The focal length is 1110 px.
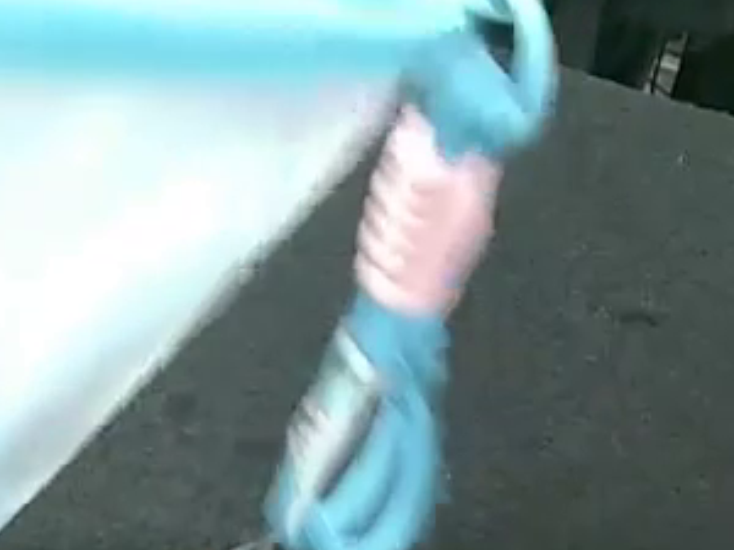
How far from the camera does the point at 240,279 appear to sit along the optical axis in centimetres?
33.8

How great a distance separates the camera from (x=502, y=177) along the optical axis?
37.5 cm

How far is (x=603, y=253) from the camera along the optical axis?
0.351 m

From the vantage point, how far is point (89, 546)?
0.271 m

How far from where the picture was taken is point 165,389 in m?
0.307

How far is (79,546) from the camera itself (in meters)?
0.271

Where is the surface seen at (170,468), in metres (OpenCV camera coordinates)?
(-0.052, 0.051, 0.289)

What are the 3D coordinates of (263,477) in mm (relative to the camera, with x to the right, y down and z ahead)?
(-27, 53, 288)

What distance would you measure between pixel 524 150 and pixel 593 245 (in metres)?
0.050

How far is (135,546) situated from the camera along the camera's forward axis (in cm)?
27.2

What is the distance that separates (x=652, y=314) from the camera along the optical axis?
333 mm

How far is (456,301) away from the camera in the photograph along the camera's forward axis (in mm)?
334

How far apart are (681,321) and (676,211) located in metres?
0.049

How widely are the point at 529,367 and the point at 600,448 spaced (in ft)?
0.108

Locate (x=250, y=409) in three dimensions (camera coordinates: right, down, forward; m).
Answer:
(-0.032, 0.037, 0.304)

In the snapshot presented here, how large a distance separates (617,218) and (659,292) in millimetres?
34
